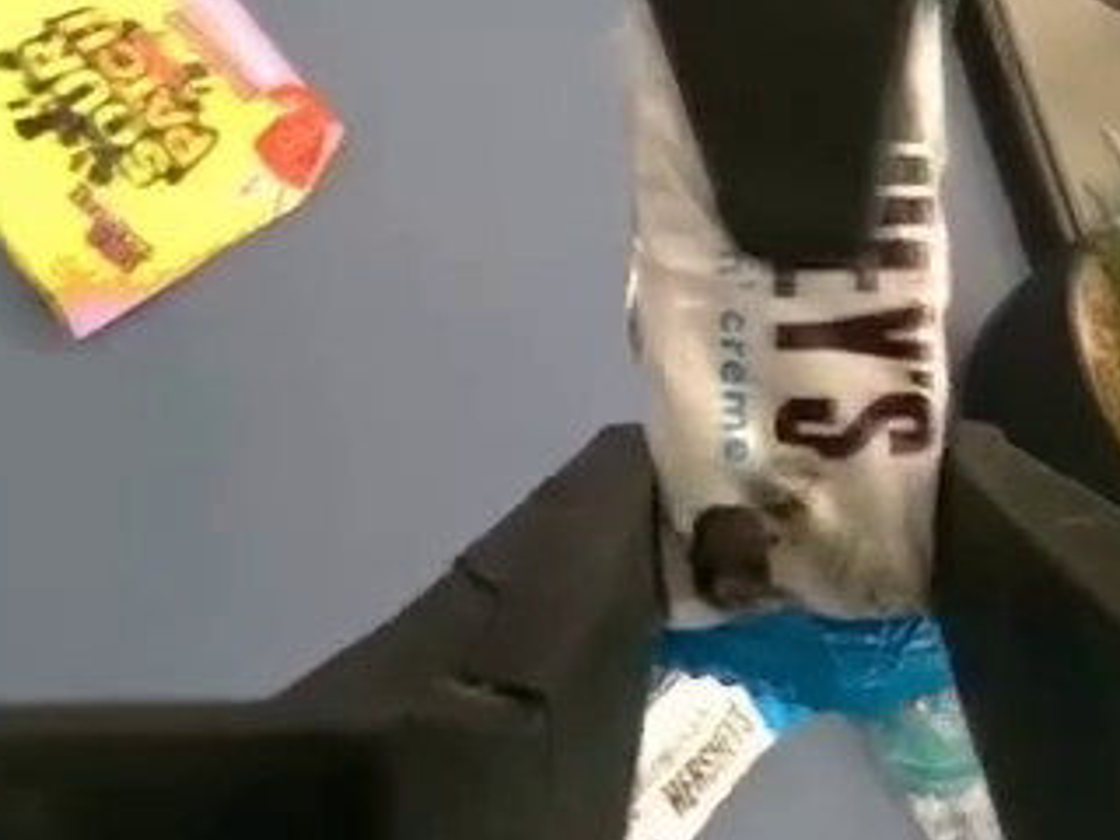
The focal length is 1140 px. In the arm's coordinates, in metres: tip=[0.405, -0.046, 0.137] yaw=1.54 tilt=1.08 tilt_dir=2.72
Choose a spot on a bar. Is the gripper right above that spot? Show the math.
Bar: pixel (782, 285)
Spot straight below the gripper: (795, 465)
Offset right in the picture ~ -0.016 m
Offset up in the picture ~ 0.005 m
Picture right, in the arm's axes = (cos(yaw), sin(yaw)) = (cos(1.54), sin(1.54)) = (0.031, 1.000)
Picture up, in the arm's axes = (-sin(yaw), cos(yaw)) = (-1.000, 0.031)
Move = offset right * picture right + offset up * picture up = -0.016 * (0.031, 1.000) + 0.005 * (-1.000, 0.031) = (-0.005, -0.016) m
Target = tip + move = (0.405, -0.046) + (-0.005, -0.016) = (0.400, -0.062) m
Distance to move = sqrt((-0.005)**2 + (-0.016)**2) = 0.017 m
Lined up (within 0.02 m)? 0.017 < 0.02, so yes
